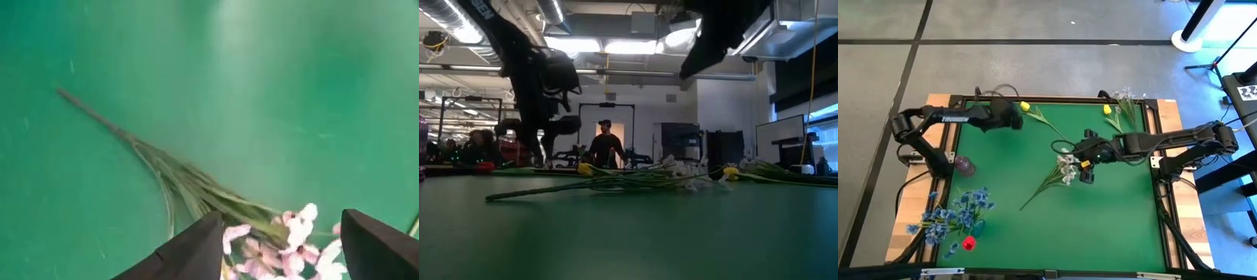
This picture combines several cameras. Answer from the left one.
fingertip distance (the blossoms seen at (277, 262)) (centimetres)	15.1
